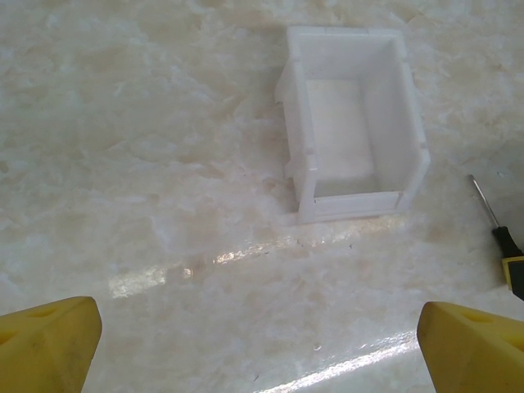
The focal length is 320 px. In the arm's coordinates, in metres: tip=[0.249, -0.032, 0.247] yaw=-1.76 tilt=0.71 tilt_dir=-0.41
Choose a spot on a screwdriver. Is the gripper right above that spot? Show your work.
Screwdriver: at (495, 233)
Going straight down, the gripper lands at: (215, 286)
Gap right in the image ≈ 0.328 m
Gap up in the image ≈ 0.060 m
Image right, in the arm's axes = (cos(yaw), sin(yaw)) = (cos(-1.76), sin(-1.76)) = (-0.188, -0.982)
Image up, in the arm's axes = (-sin(yaw), cos(yaw)) = (0.982, -0.188)
Move = gap right × image right + gap up × image up = 0.328 × (-0.188, -0.982) + 0.060 × (0.982, -0.188) = (-0.003, -0.333) m
New position = tip + move = (0.249, -0.032) + (-0.003, -0.333) = (0.246, -0.365) m
Distance to move = √((-0.003)² + (-0.333)²) = 0.333 m
Lined up (within 0.02 m)? 0.333 ≥ 0.02, so no
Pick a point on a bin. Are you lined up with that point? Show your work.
Bin: at (352, 123)
Going straight down, the gripper lands at: (215, 286)
Gap right in the image ≈ 0.155 m
Gap up in the image ≈ 0.187 m
Image right, in the arm's axes = (cos(yaw), sin(yaw)) = (cos(-1.76), sin(-1.76)) = (-0.188, -0.982)
Image up, in the arm's axes = (-sin(yaw), cos(yaw)) = (0.982, -0.188)
Move = gap right × image right + gap up × image up = 0.155 × (-0.188, -0.982) + 0.187 × (0.982, -0.188) = (0.154, -0.187) m
New position = tip + move = (0.249, -0.032) + (0.154, -0.187) = (0.403, -0.219) m
Distance to move = √(0.154² + (-0.187)²) = 0.242 m
Lined up (within 0.02 m)? 0.242 ≥ 0.02, so no
